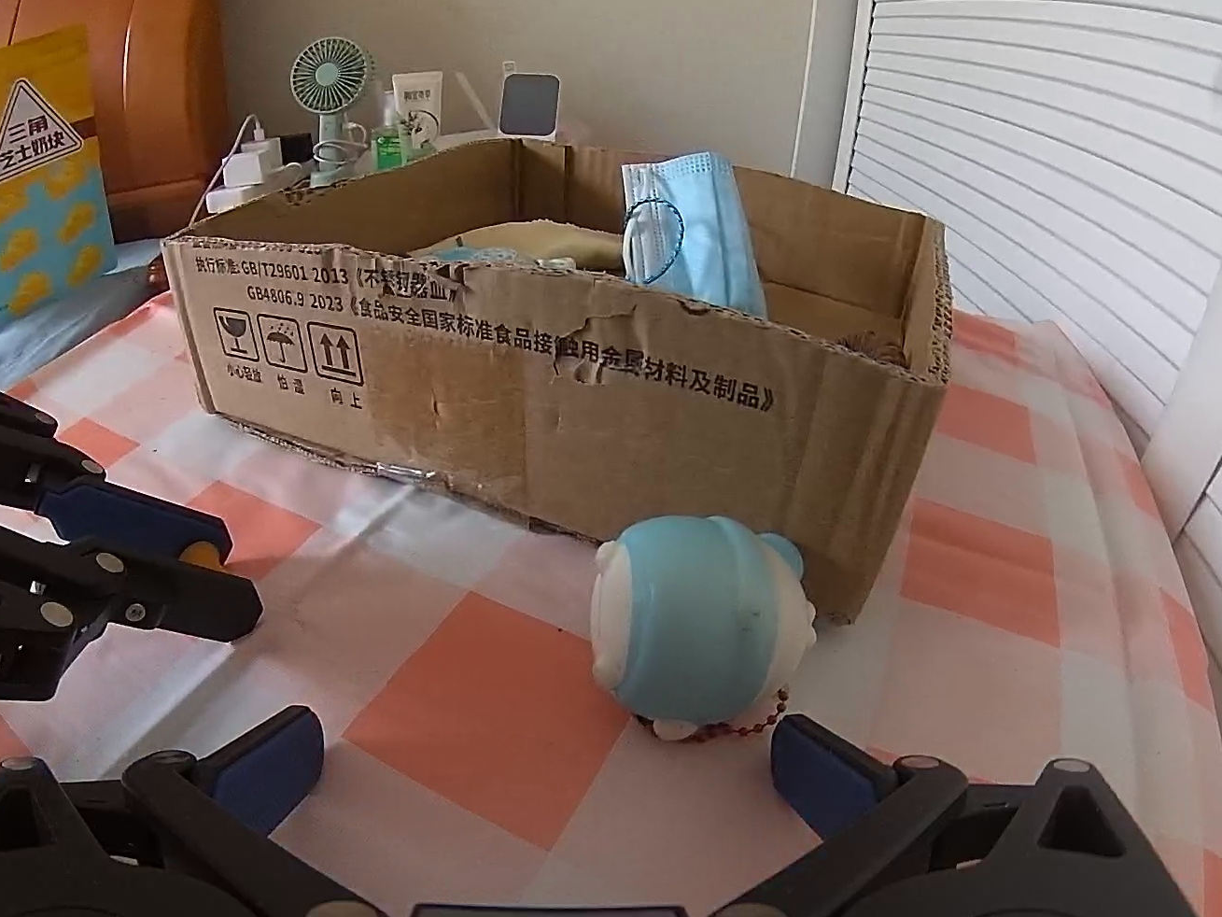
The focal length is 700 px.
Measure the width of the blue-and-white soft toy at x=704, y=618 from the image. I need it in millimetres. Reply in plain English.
The real-world width of the blue-and-white soft toy at x=704, y=618 is close to 48 mm.

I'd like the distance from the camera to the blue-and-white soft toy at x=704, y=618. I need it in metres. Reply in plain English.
The depth of the blue-and-white soft toy at x=704, y=618 is 0.132 m.

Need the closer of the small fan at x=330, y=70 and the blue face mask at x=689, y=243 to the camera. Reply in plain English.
Between the small fan at x=330, y=70 and the blue face mask at x=689, y=243, the lens is nearest to the blue face mask.

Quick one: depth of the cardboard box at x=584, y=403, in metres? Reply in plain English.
The distance between the lens and the cardboard box at x=584, y=403 is 0.169 m.

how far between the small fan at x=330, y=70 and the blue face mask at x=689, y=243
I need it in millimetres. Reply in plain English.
The segment joining the small fan at x=330, y=70 and the blue face mask at x=689, y=243 has a length of 676 mm.

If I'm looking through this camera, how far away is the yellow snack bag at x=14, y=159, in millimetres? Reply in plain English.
The yellow snack bag at x=14, y=159 is at a depth of 480 mm.

